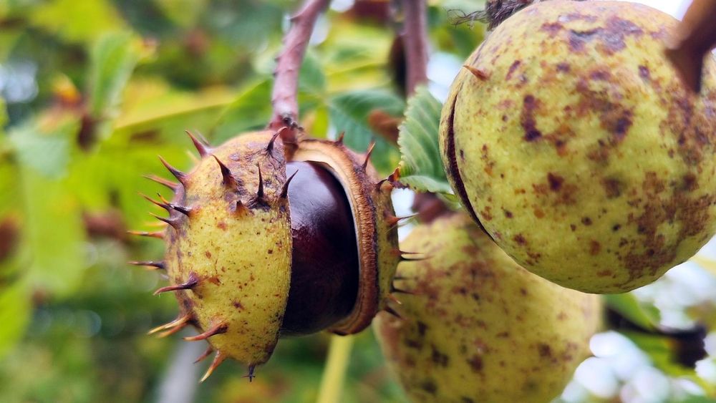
The vector from point x=491, y=277 to the open chestnut husk seen at x=276, y=245 has a length of 2 inches.
The distance between the lens and the spiky green husk seen at x=233, y=248 is 9 inches.
The open chestnut husk seen at x=276, y=245 sits 9 inches from the camera.
Of point x=424, y=281 and point x=712, y=202, the shallower in depth is point x=712, y=202.
The camera depth at point x=311, y=197 is 9 inches.
Point x=491, y=277 lies at roughly 10 inches from the camera.
